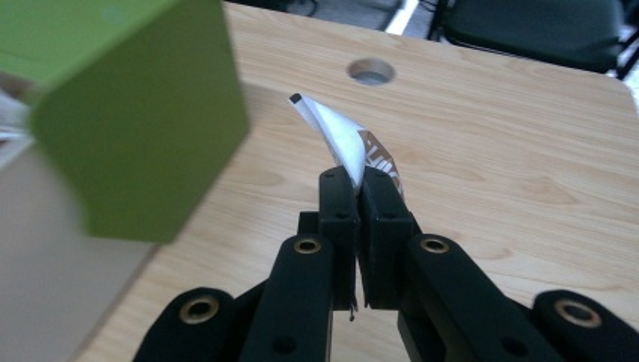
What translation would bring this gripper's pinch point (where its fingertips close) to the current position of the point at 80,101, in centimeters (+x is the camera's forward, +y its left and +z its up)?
(2.0, 10.6, 3.9)

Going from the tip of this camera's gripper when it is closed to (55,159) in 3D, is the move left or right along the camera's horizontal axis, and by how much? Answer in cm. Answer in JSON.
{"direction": "left", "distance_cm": 11.3}

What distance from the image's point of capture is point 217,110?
0.753 feet

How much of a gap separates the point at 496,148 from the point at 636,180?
0.338 ft

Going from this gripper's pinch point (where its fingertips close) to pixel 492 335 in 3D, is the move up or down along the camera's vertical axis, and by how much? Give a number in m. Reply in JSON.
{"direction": "down", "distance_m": 0.017}

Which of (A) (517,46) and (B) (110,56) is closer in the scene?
(B) (110,56)

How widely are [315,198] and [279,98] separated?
12.1 centimetres

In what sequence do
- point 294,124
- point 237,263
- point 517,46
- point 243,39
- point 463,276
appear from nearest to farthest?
point 463,276 < point 237,263 < point 294,124 < point 243,39 < point 517,46

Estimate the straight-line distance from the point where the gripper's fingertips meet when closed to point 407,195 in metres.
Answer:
0.144

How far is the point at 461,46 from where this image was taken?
0.750m

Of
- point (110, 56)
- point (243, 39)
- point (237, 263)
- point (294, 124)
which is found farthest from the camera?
point (243, 39)

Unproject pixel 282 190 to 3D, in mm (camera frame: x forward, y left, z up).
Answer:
(248, 27, -8)

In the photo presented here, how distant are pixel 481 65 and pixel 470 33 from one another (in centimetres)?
46.4

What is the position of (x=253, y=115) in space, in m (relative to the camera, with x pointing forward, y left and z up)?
(0.299, 0.059, 0.060)

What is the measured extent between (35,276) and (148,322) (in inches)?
2.69

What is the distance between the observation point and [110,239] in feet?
0.572

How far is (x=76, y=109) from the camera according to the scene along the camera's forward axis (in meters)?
0.131

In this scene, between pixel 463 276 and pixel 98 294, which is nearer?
pixel 463 276

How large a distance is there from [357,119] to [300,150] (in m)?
0.062

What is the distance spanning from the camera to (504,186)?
24.9cm

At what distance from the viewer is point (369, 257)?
0.081m

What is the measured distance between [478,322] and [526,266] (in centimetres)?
19.5

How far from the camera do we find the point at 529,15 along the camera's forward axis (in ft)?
2.496

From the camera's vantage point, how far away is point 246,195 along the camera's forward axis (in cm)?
24.5

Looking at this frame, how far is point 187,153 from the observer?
8.24 inches

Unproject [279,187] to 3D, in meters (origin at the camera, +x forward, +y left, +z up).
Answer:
(0.249, 0.030, -0.005)

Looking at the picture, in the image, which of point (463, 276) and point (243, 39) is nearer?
point (463, 276)
